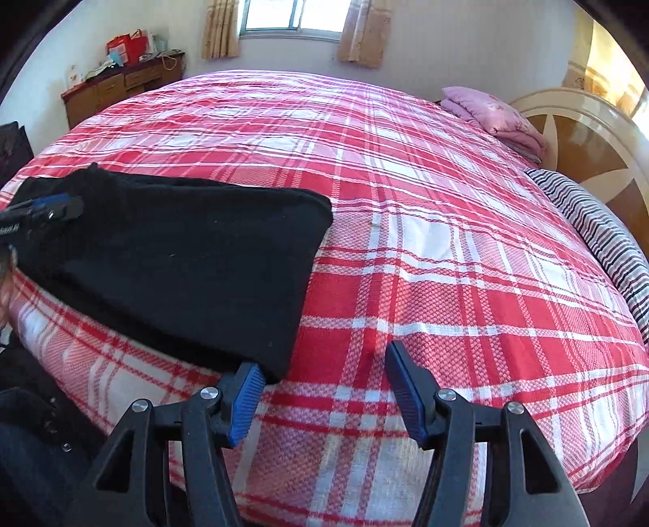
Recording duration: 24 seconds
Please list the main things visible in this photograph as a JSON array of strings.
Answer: ["bed", "plaid bedspread", "black cloth", "striped pillow", "pink bedding item", "headboard", "window", "curtains", "wooden desk", "red bag", "gripper jaws"]
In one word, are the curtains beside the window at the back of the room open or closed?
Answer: Open
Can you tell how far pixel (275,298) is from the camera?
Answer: 0.135 meters.
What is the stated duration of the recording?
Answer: 24 seconds
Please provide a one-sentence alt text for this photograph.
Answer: A black cloth lies on a bed with a red-and-white plaid cover, with dark gripper jaws in the foreground.
